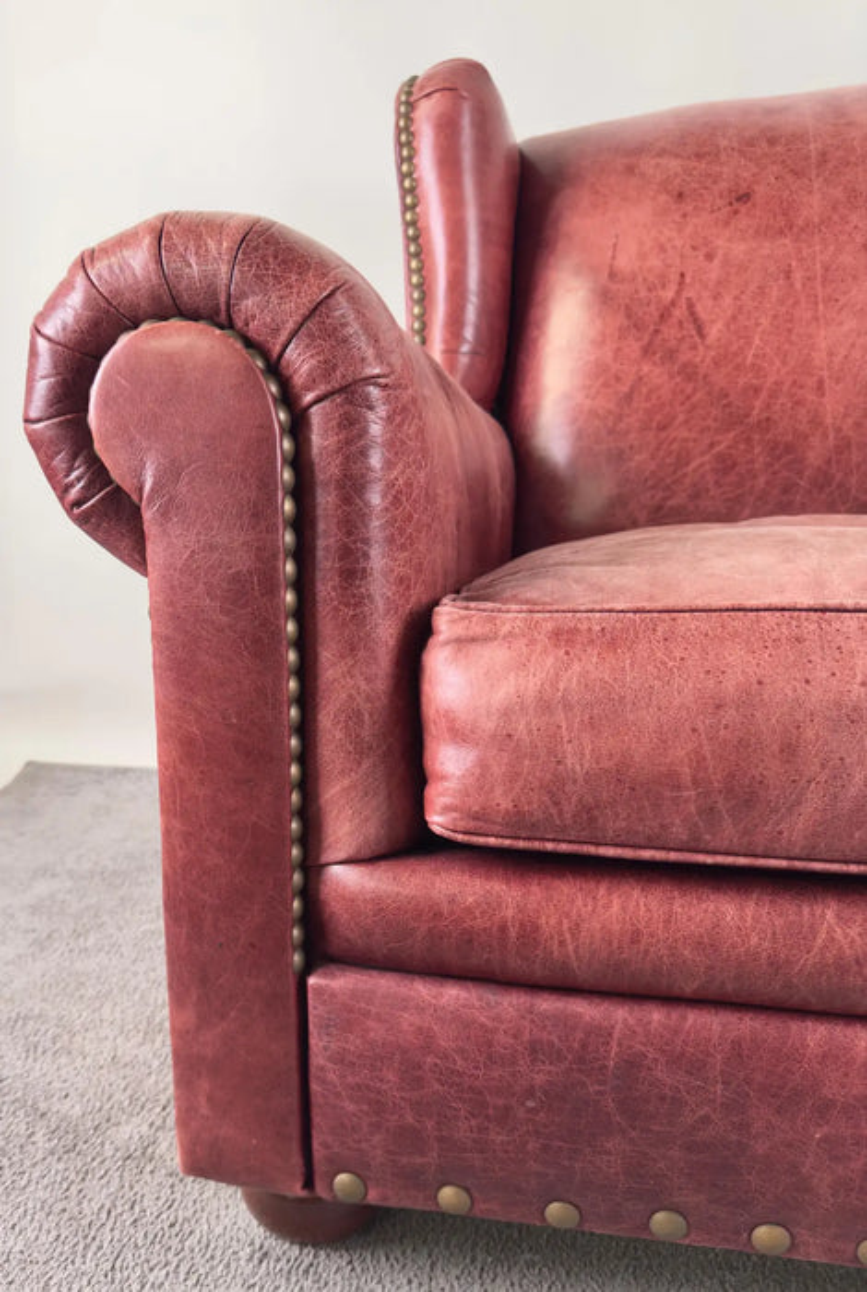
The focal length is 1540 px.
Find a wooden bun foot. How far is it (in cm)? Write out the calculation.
Pixel: (307, 1217)
Endpoints: (248, 1206), (369, 1222)
Apparent size = sqrt((369 - 248)^2 + (1222 - 1206)^2) = 122 px
Real size ≈ 7.8 cm
Depth = focal length * real size / apparent size = 1540 * 7.8 / 122 = 98.5 cm
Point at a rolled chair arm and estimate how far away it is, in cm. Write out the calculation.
Pixel: (233, 606)
Endpoints: (255, 222), (277, 1189)
Apparent size = sqrt((277 - 255)^2 + (1189 - 222)^2) = 967 px
Real size ≈ 55.9 cm
Depth = focal length * real size / apparent size = 1540 * 55.9 / 967 = 89.0 cm
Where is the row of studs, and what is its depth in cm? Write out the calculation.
Pixel: (290, 632)
Endpoints: (235, 333), (301, 969)
Apparent size = sqrt((301 - 235)^2 + (969 - 333)^2) = 639 px
Real size ≈ 37.0 cm
Depth = focal length * real size / apparent size = 1540 * 37.0 / 639 = 89.2 cm
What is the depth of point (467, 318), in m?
1.403
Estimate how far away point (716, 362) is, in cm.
135.5
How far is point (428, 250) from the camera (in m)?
1.416
